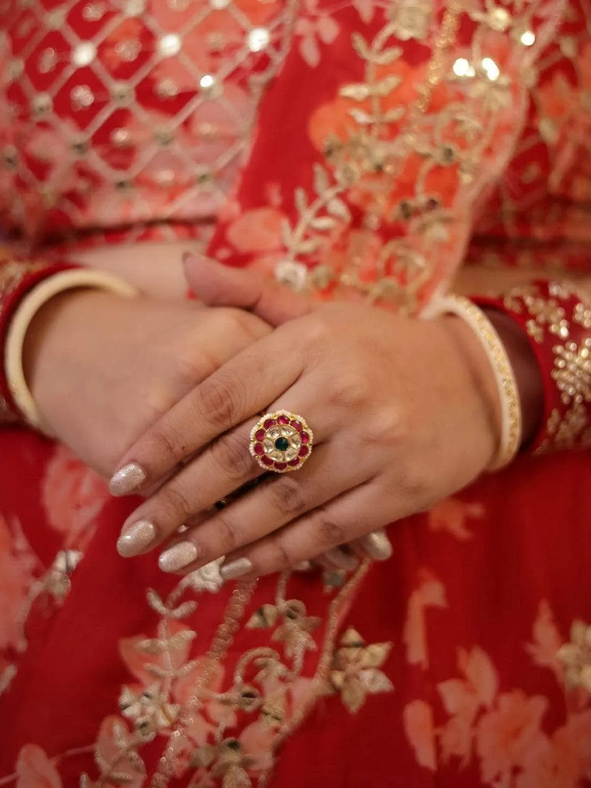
Prompt: Measure the straight-line distance from the ring located at [281, 441] to the bangle located at [498, 372]. [cm] Number only.
Response: 10.4

Prompt: Give an estimate of the overall length of the bangle located at [498, 372]. [cm] Number only.
Response: 7.2

Prompt: Could you tell me the width of the ring located at [281, 441] in cm? Number only.
Response: 2.4

Prompt: Depth reading at the bangle located at [498, 372] in cm? Number only.
Response: 37.2

Prompt: What depth does the camera see the ring located at [281, 441] at in cm? Number only.
Response: 33.3

